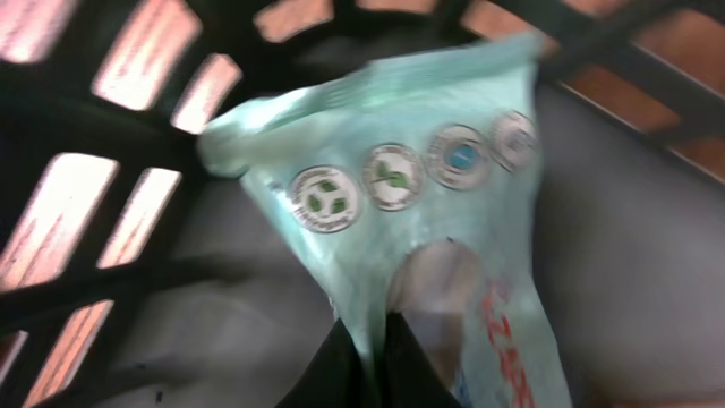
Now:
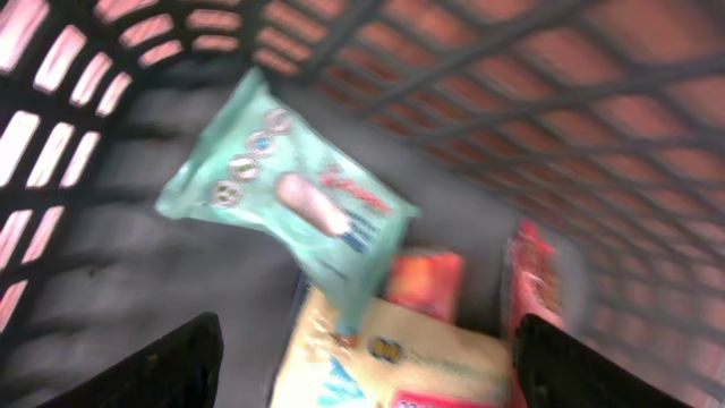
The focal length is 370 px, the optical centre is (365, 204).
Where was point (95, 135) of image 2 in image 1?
[172, 170]
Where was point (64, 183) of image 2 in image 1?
[114, 257]
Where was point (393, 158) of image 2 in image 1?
[675, 215]
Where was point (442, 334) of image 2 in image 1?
out of view
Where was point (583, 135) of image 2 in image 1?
out of view
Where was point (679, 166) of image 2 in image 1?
out of view
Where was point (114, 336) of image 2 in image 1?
out of view
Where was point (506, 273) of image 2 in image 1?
out of view
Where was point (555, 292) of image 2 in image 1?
out of view
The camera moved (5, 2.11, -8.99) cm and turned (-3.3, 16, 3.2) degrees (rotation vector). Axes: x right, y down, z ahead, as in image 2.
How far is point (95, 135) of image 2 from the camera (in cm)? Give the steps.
Same point in image 1: (172, 170)
Lens distortion: small
Corrected for the turn = (172, 170) rotated by (3.3, -16, -3.2) degrees = (8, 155)
Disparity in x = 8 - 95 = -87 px
Pixels from centre = 8 - 365 = -357 px
Depth = (focal length × move right - pixels from centre × move ahead) / disparity = (370 × 5 - (-357) × (-8.99)) / (-87) = (1850 - 3209.43) / (-87) = -1359.43 / (-87) = 15.6 cm
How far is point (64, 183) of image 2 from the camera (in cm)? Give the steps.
Same point in image 1: (114, 257)
Lens distortion: small
Corrected for the turn = (114, 257) rotated by (3.3, -16, -3.2) degrees = (-70, 268)
Disparity in x = -70 - 64 = -134 px
Pixels from centre = -70 - 365 = -435 px
Depth = (focal length × move right - pixels from centre × move ahead) / disparity = (370 × 5 - (-435) × (-8.99)) / (-134) = (1850 - 3910.65) / (-134) = -2060.65 / (-134) = 15.4 cm
